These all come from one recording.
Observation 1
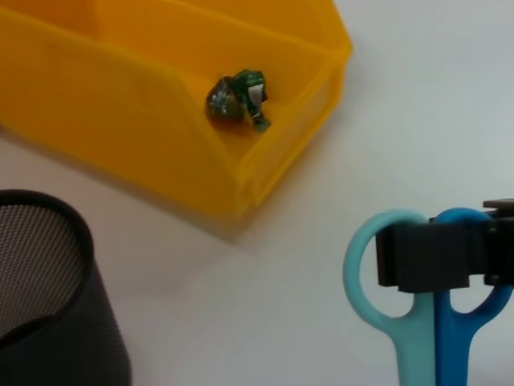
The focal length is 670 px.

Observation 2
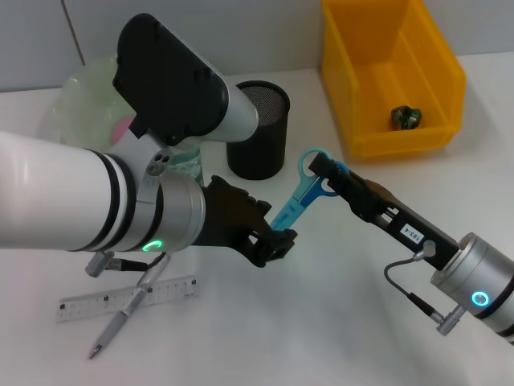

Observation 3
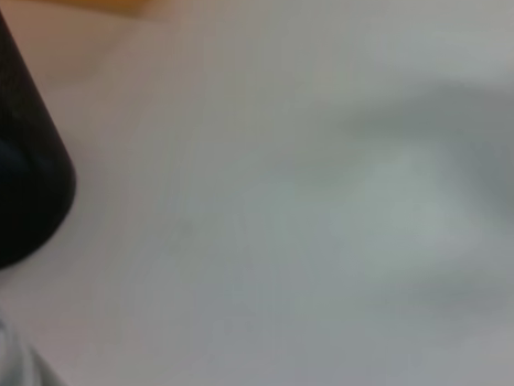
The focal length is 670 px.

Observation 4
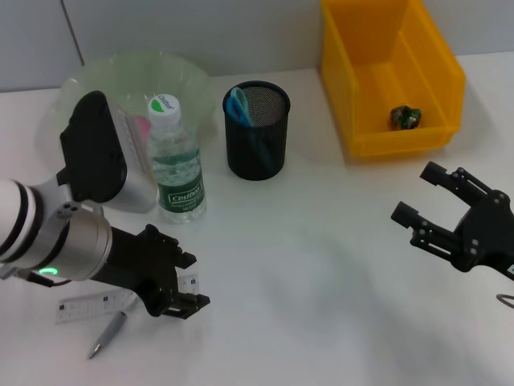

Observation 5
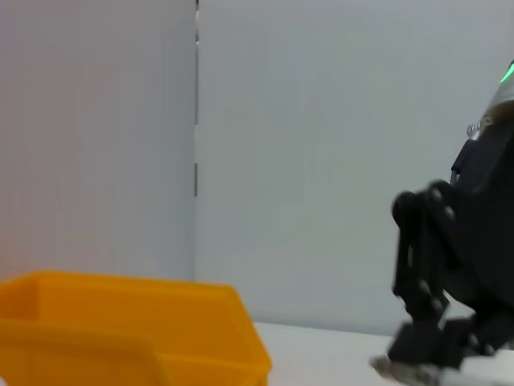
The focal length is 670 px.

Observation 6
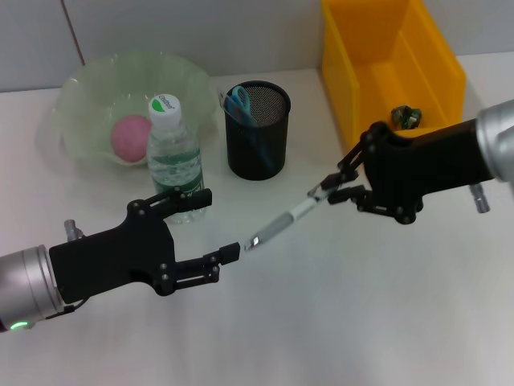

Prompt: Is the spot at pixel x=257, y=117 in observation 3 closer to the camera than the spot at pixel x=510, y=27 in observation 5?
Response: yes

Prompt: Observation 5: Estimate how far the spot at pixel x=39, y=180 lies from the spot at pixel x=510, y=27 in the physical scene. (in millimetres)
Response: approximately 531 millimeters

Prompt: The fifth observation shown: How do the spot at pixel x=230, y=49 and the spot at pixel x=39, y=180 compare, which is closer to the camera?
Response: the spot at pixel x=39, y=180

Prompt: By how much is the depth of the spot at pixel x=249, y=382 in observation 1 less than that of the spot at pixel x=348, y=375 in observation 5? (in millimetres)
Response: 342 millimeters

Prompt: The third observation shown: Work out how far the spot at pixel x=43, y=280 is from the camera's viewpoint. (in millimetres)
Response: approximately 275 millimeters

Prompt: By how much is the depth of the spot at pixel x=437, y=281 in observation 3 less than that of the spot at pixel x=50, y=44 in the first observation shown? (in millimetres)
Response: 96 millimeters

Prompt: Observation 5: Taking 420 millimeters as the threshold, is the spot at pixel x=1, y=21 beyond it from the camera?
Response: yes

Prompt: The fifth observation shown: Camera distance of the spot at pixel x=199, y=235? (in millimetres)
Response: approximately 894 millimeters

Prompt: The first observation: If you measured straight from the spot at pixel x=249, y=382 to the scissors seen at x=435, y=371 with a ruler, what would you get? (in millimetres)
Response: approximately 139 millimeters

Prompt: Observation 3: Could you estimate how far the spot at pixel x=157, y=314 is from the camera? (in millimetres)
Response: approximately 264 millimeters

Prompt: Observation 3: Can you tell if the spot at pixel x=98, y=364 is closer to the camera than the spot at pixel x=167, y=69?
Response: yes

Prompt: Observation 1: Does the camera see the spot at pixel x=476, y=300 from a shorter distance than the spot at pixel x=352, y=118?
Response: yes

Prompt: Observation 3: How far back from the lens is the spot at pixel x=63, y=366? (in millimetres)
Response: approximately 254 millimeters

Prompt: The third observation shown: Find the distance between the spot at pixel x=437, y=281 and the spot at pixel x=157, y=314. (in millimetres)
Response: approximately 111 millimeters

